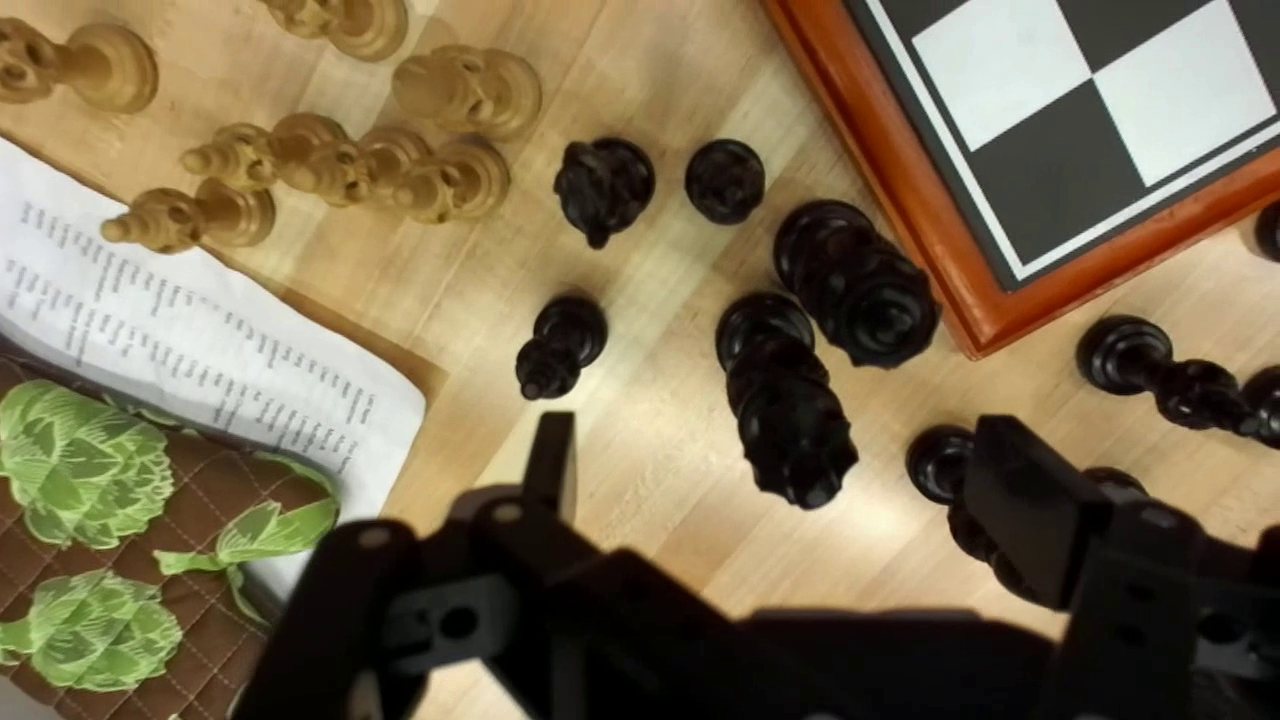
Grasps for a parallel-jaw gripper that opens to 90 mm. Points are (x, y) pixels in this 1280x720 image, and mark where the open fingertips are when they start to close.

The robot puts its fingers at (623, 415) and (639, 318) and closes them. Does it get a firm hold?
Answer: No

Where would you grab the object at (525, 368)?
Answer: [[504, 374], [604, 328]]

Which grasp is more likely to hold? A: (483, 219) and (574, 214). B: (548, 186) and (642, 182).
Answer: B

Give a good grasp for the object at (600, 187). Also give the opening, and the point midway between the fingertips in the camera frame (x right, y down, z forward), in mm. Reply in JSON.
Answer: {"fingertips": [[536, 191], [655, 188]], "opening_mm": 34, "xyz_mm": [-13, -48, 208]}

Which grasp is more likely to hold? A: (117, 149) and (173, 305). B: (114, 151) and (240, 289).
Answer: B

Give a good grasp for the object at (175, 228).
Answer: [[148, 139], [214, 295]]

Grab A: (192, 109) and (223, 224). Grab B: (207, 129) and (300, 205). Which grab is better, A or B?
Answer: B

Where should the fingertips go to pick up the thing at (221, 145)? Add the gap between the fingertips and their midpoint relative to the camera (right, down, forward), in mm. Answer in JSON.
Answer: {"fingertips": [[234, 93], [285, 217]], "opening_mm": 40, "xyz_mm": [-122, -65, 235]}

